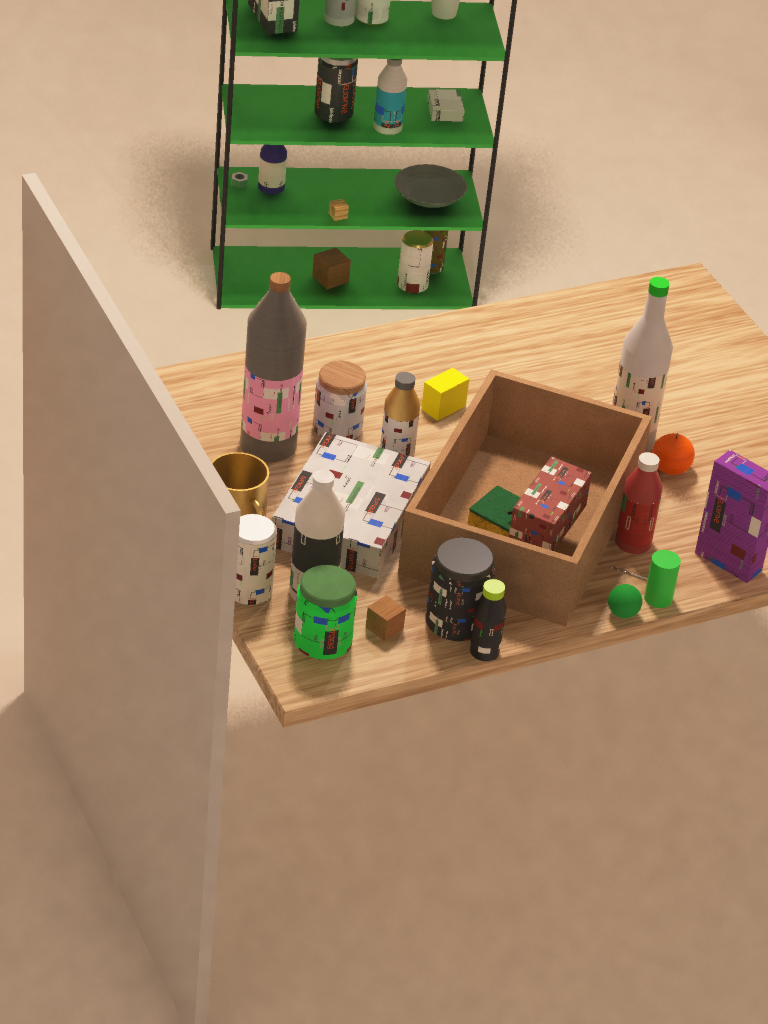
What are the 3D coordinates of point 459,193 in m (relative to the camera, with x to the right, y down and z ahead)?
(0.157, -0.662, 5.397)

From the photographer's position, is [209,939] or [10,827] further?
[10,827]

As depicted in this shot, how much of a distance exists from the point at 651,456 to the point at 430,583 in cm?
39.6

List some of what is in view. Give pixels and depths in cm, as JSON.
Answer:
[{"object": "bottle", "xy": [489, 622], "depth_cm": 362.0}, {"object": "cylinder", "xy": [662, 578], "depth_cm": 375.1}]

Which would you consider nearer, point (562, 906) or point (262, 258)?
point (562, 906)

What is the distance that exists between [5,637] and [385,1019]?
1.049 m

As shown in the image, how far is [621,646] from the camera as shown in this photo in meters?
4.695

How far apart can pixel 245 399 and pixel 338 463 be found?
0.175 meters

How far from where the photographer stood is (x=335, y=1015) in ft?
13.088

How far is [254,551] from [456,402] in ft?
1.921

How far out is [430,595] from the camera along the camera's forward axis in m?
3.673

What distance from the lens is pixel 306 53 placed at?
5029 millimetres

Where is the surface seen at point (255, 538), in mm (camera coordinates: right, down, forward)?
(-180, 37, 3641)

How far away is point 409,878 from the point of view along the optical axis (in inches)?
166.11

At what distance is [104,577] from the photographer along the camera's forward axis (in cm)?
384.4

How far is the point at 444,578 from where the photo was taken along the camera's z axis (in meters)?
3.628

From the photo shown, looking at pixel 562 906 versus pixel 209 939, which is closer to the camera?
pixel 209 939

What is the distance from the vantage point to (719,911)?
4222mm
